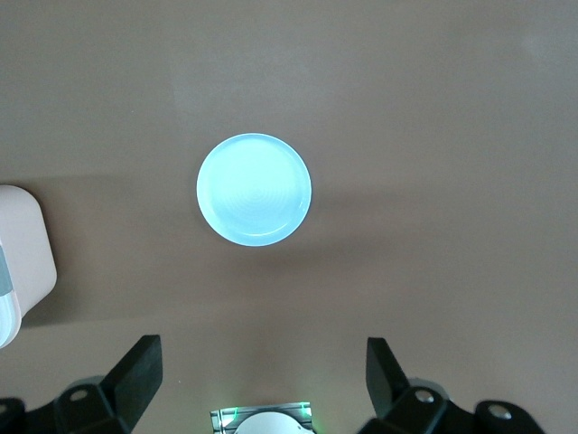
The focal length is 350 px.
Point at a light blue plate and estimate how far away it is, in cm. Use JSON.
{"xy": [254, 183], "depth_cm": 57.3}
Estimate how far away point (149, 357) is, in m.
0.136
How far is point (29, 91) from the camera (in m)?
0.531
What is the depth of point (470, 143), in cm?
57.7
